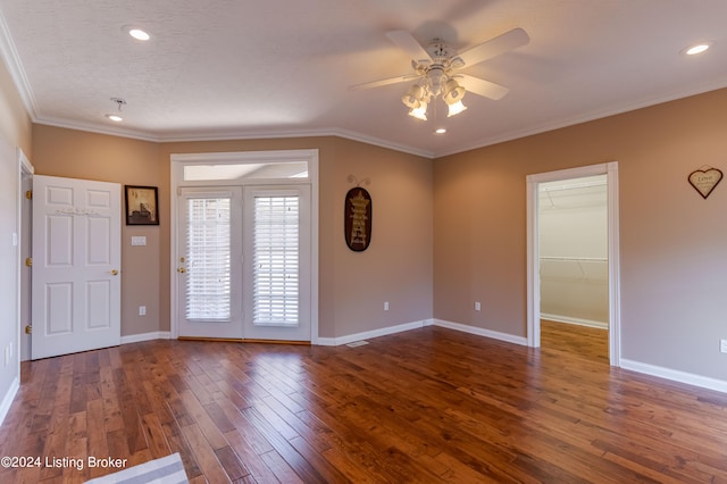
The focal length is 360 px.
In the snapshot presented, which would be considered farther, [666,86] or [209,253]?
[209,253]

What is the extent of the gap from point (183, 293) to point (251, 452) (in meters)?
3.01

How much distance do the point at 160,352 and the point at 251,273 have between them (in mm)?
1325

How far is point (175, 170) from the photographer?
15.2ft

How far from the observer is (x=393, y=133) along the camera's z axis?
4590mm

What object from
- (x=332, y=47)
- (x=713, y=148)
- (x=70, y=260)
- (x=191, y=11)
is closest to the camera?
(x=191, y=11)

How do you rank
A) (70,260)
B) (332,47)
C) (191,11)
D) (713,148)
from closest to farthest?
(191,11)
(332,47)
(713,148)
(70,260)

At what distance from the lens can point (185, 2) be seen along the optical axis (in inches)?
82.6

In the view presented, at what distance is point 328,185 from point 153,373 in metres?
2.73

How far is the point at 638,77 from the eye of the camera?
3035 mm

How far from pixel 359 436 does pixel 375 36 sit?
8.77 ft

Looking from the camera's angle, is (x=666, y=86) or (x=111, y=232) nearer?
(x=666, y=86)

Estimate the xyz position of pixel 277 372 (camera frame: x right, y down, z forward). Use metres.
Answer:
(-0.84, 1.28, 3.52)

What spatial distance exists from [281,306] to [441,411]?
2465 millimetres

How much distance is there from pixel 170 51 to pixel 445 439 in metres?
3.33

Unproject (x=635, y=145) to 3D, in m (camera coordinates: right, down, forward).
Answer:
(2.71, -0.96, 3.57)

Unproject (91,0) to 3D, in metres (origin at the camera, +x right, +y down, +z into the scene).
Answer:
(-1.58, -1.40, 2.09)

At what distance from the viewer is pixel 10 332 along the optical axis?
2936mm

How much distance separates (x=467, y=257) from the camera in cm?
509

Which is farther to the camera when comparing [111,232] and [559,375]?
[111,232]

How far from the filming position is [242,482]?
1912 mm

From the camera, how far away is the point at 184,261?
4.62 metres

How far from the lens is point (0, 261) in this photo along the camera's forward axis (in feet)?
8.64
